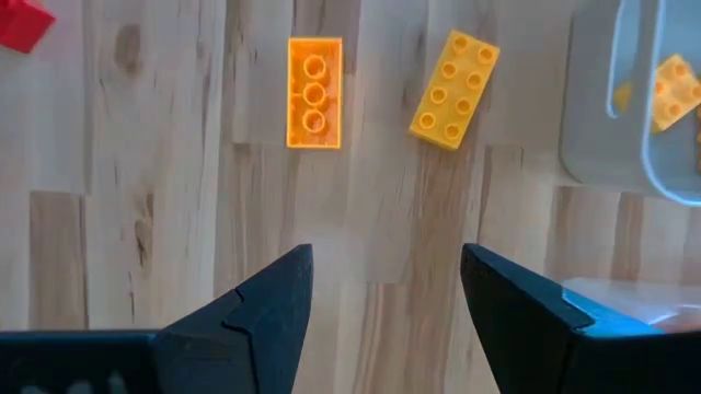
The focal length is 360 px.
- fingertip move to the orange block @ 314,93: 3.6 centimetres left, 4.0 centimetres up and 12.7 centimetres forward
- wrist-cam end effector alignment to the yellow block @ 454,90: 4.7 centimetres right and 4.2 centimetres up
- TCP to the yellow block @ 454,90 along tool axis: 12.6 centimetres
